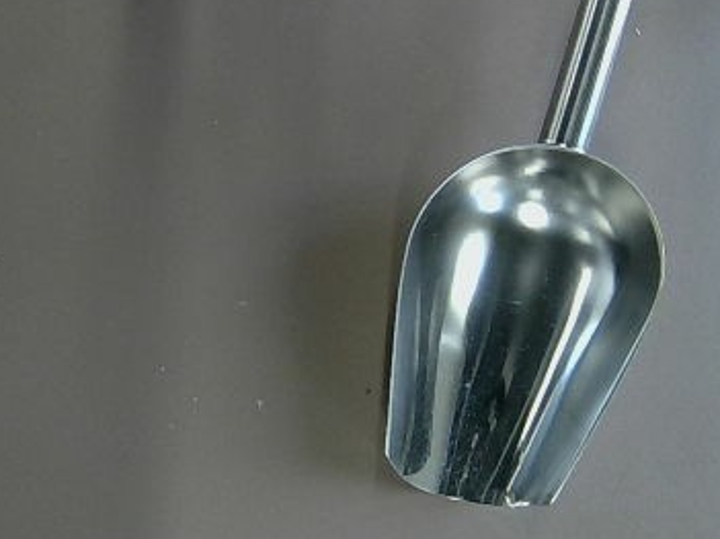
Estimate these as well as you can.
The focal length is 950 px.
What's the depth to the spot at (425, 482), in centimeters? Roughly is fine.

39

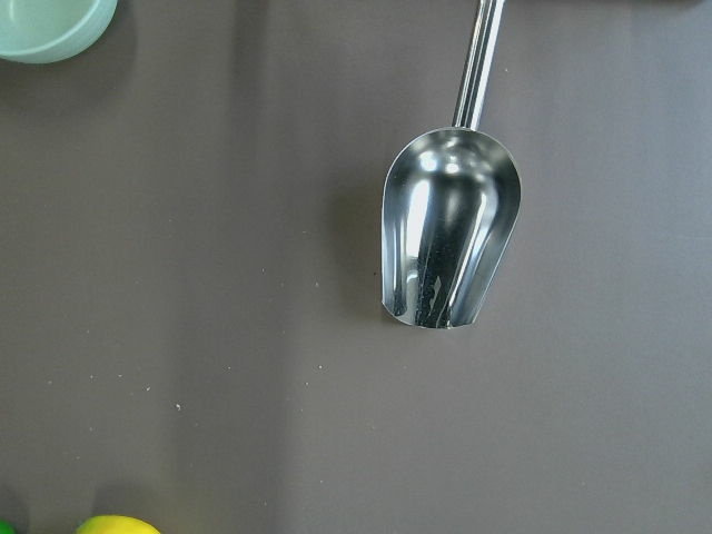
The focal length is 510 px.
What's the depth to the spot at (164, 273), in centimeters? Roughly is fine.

40

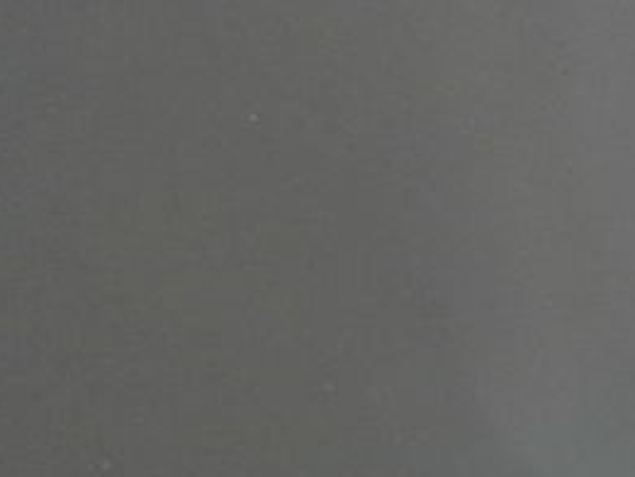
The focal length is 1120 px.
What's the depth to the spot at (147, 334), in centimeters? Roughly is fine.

28

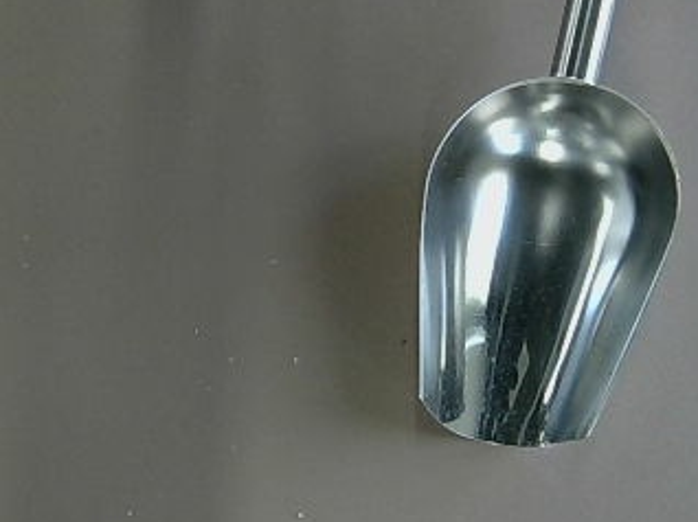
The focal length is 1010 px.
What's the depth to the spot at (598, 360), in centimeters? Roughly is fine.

40

